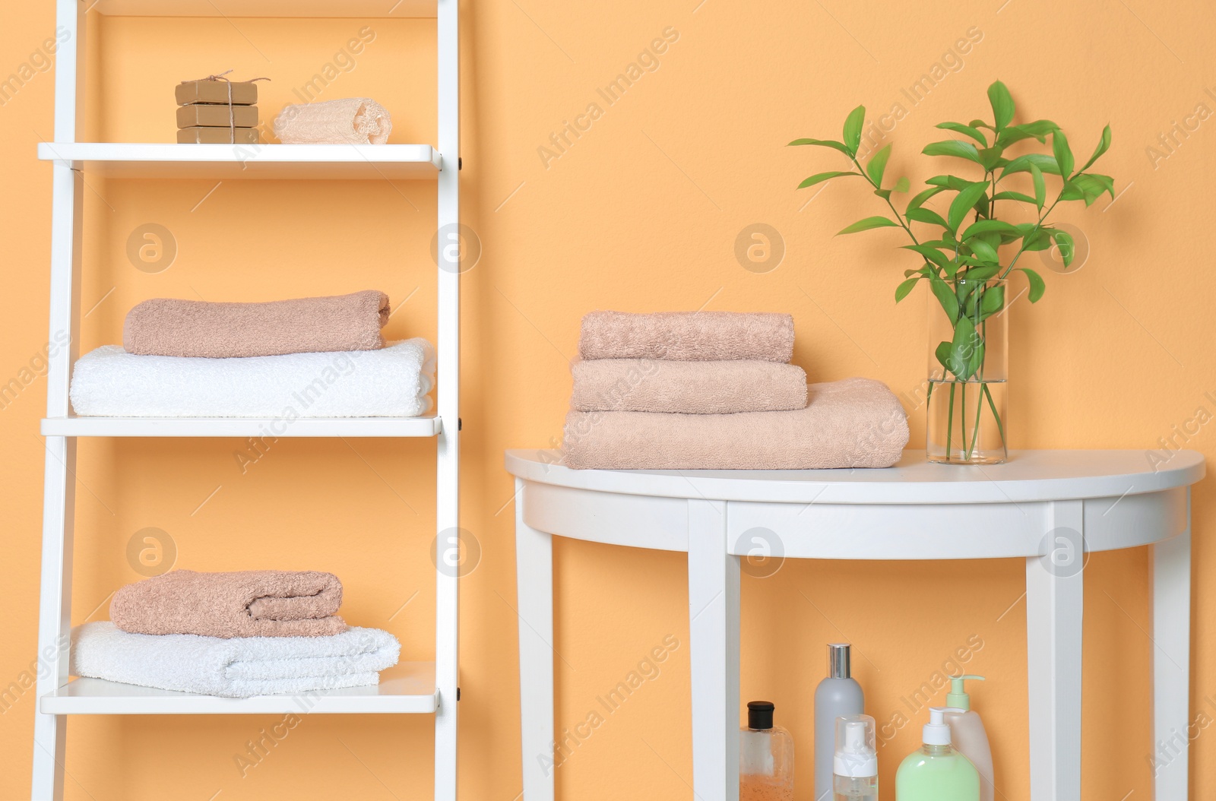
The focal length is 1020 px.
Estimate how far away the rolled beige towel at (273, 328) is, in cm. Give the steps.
Opposite edges: (122, 331), (387, 321)
Physical size ≈ 28.7 cm
Size in the image = √((387 - 122)² + (331 - 321)²) = 265 px
Depth = focal length · physical size / size in the image = 1020 · 28.7 / 265 = 110.5 cm
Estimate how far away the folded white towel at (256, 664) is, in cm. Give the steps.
Opposite edges: (70, 658), (398, 662)
Physical size ≈ 35.2 cm
Size in the image = √((398 - 70)² + (662 - 658)²) = 328 px
Depth = focal length · physical size / size in the image = 1020 · 35.2 / 328 = 109.5 cm
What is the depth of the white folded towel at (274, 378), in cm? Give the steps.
Opposite edges: (70, 385), (435, 378)
Physical size ≈ 38.7 cm
Size in the image = √((435 - 70)² + (385 - 378)²) = 365 px
Depth = focal length · physical size / size in the image = 1020 · 38.7 / 365 = 108.1 cm
